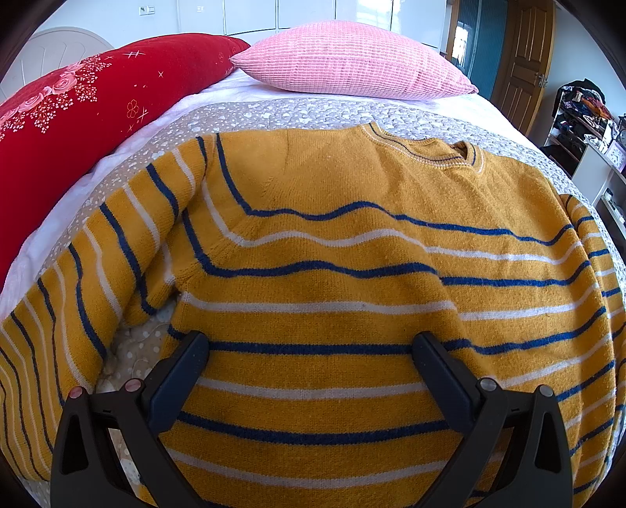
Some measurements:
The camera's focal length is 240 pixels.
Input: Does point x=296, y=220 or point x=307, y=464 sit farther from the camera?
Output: point x=296, y=220
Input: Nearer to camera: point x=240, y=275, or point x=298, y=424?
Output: point x=298, y=424
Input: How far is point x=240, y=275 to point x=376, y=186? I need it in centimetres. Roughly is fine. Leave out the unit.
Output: 11
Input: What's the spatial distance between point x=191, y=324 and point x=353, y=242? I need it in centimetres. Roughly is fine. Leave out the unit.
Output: 10
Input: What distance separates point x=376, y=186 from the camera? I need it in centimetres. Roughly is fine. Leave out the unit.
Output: 16
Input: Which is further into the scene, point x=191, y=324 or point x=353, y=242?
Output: point x=353, y=242
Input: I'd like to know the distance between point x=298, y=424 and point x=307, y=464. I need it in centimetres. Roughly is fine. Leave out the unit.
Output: 2
